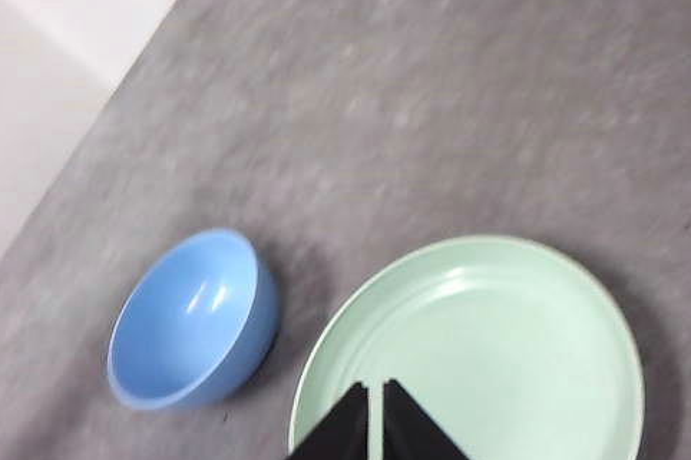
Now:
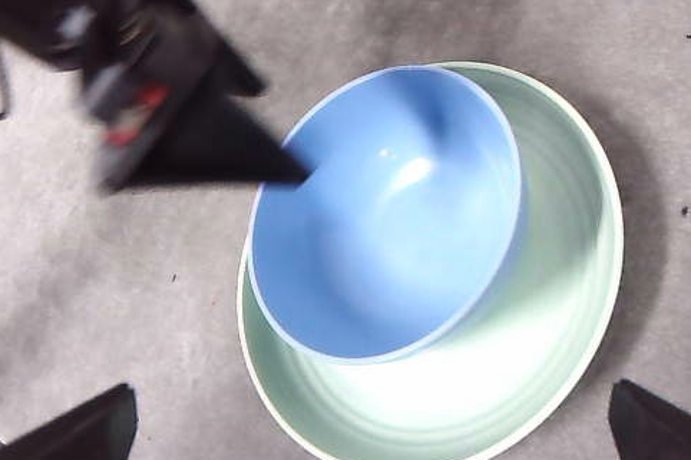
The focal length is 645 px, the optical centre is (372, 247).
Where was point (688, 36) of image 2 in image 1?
[686, 226]
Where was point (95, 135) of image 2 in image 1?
hidden
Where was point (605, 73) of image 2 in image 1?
[619, 253]
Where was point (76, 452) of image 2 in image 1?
on the gripper
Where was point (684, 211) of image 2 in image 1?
out of view
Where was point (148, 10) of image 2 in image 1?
moved
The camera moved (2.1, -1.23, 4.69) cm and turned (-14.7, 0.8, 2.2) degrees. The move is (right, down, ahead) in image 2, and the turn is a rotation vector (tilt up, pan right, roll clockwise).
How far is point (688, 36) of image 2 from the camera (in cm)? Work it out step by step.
Match in image 1: (686, 226)
Lens distortion: small
Without the rotation = (686, 226) rotated by (14.7, -0.8, -2.2) degrees = (684, 43)
Shift in y = 43 − 36 = 7 px, too small to triangulate
Depth by eye ≈ 28.8 cm
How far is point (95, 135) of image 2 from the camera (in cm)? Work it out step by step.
Match in image 1: hidden, so can't triangulate
Depth by eye ≈ 51.8 cm
